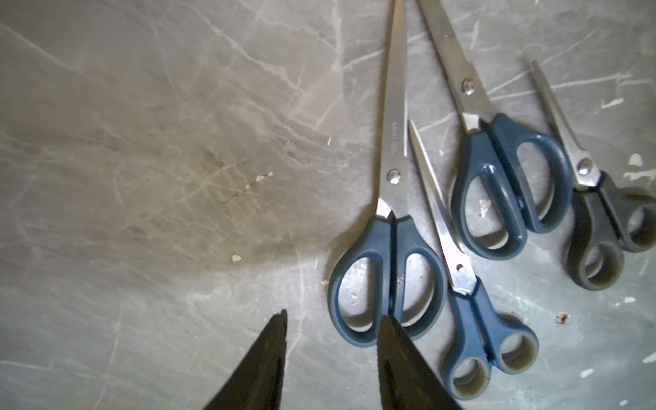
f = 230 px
From the camera's perspective on the wrist, up or down to point at the slim dark-blue-handled steel scissors at (495, 137)?
=> up
If the gripper moves 3 centimetres in the direction it points, is it still short of the black scissors at (591, 201), or not?
=> yes
Which direction, left or right, aligns the end effector with the slim dark-blue-handled steel scissors at (495, 137)?
=> right
How far must you still advance to be level with the slim dark-blue-handled steel scissors at (495, 137) in cm? Digits only.
=> 5.2
The gripper needs to line up with the black scissors at (591, 201); what side-to-side move does that take in cm? Digits only. Count right as positive.
=> 14.8
What's the image-vertical offset of the black scissors at (591, 201) from the gripper's line in the wrist camera in cm? Digits only. Count up as positive.
=> 2.9
